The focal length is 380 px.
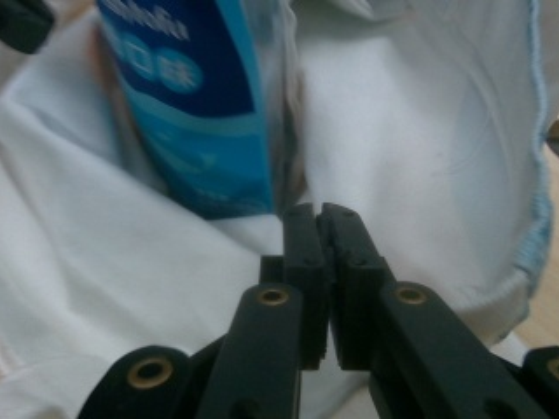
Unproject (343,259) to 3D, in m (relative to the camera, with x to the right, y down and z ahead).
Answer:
(0.014, 0.011, 0.080)

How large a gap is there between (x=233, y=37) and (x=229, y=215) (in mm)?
86

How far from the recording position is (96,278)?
0.156 m

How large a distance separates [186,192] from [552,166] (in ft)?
0.722

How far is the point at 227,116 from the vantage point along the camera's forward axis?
4.76 inches

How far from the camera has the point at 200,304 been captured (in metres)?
0.140

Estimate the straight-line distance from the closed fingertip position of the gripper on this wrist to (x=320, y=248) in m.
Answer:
0.028

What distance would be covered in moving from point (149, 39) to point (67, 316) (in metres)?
0.119

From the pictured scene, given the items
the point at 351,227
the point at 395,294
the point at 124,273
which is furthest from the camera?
the point at 124,273

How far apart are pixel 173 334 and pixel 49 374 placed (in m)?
0.052

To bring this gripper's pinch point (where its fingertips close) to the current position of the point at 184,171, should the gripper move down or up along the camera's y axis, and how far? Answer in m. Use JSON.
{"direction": "up", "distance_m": 0.023}

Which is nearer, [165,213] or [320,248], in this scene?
[320,248]

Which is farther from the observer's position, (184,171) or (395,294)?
(184,171)

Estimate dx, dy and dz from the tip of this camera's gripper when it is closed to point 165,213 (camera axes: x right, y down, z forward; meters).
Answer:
(-0.058, -0.005, 0.050)

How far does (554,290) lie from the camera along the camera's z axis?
18.5 cm

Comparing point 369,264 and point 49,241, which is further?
point 49,241

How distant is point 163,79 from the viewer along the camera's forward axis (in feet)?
0.403

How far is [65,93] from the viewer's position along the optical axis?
184mm

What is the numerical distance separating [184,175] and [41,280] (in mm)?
79

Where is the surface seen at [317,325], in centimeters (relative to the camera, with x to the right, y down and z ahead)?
(0.8, 2.4, 7.9)

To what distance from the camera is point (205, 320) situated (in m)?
0.136

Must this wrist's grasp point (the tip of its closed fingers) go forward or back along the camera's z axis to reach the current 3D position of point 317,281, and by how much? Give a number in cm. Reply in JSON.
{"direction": "back", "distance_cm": 3.5}

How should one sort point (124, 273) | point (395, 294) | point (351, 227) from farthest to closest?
point (124, 273)
point (351, 227)
point (395, 294)

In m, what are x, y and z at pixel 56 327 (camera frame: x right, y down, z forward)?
(-0.094, 0.050, 0.161)

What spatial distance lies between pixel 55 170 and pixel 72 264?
44 millimetres

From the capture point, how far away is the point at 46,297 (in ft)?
0.542

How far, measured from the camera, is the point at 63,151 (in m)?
0.171
